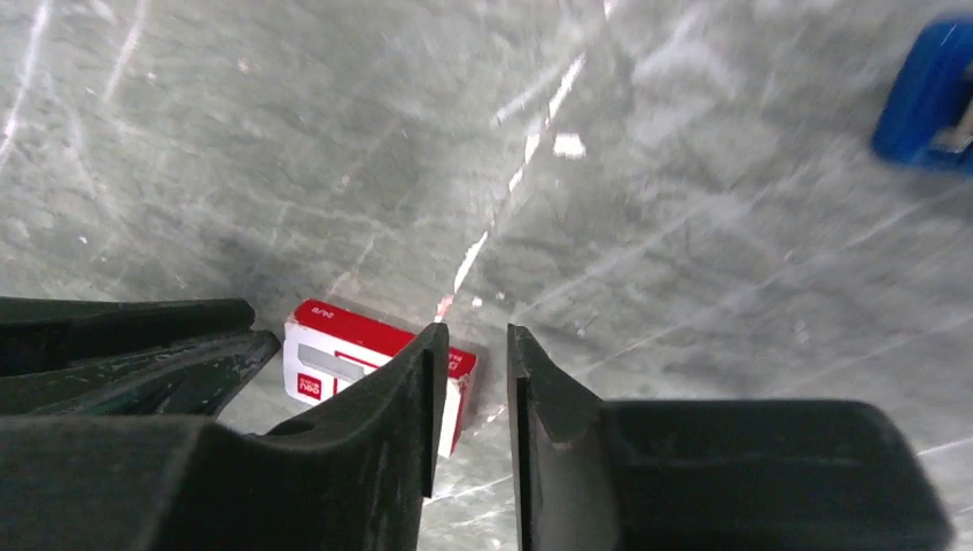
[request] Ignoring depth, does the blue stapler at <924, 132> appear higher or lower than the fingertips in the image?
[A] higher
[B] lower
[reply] [A]
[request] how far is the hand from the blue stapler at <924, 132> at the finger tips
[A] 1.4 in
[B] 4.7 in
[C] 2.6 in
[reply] [B]
